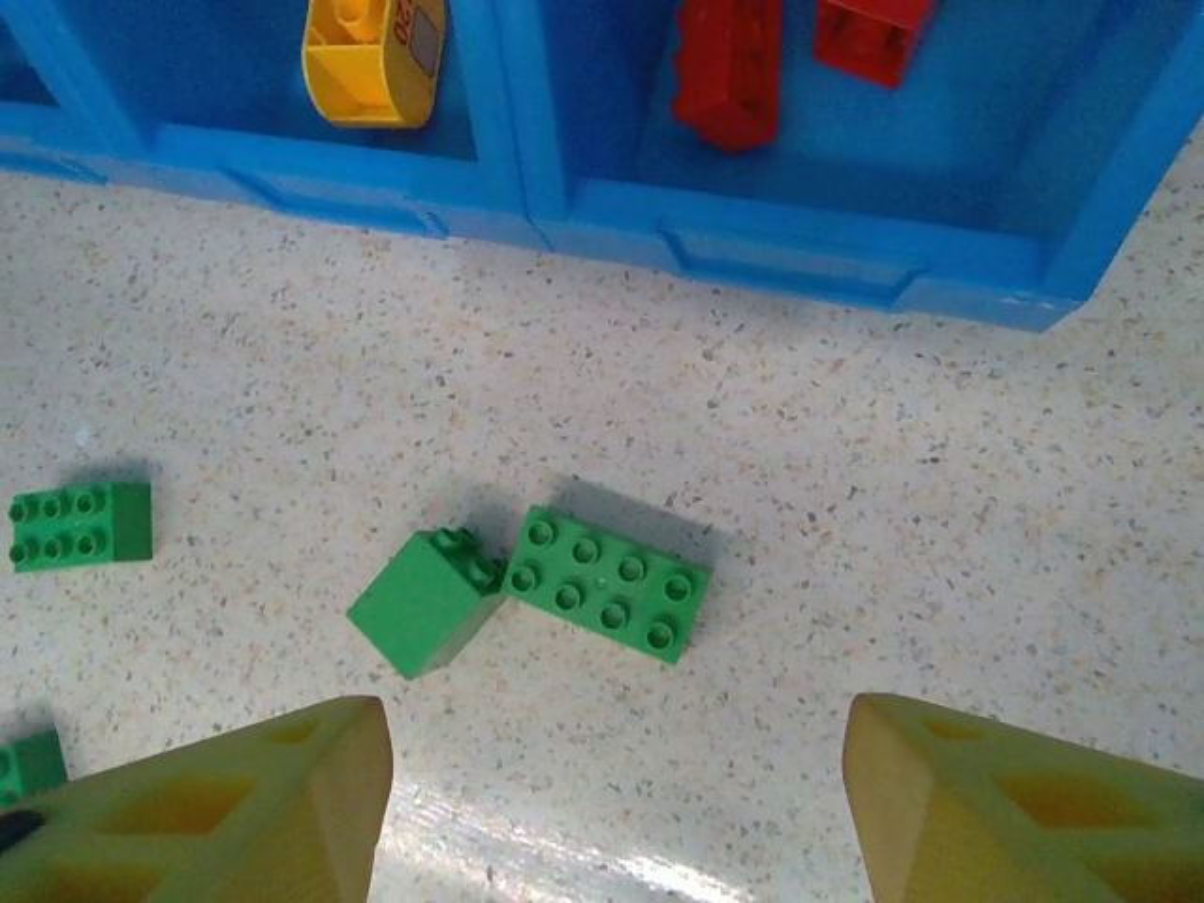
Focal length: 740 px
Reading the picture upward from its lower edge, which comes last, the red lego seen at column 728, row 57 or the green lego seen at column 578, row 572?
Answer: the red lego
Which way does the red lego seen at column 728, row 57 slide in the picture if it's pulled away from the small green brick seen at column 433, row 597, right or left?
Answer: right
If this photo were flipped top-to-bottom, which side of the red lego seen at column 728, row 57 would the small green brick seen at column 433, row 597 be on: right or left?
Answer: left
Pulling a blind down over this picture from the top, which disappears first: the red lego seen at column 728, row 57 or the small green brick seen at column 433, row 597?
Answer: the red lego
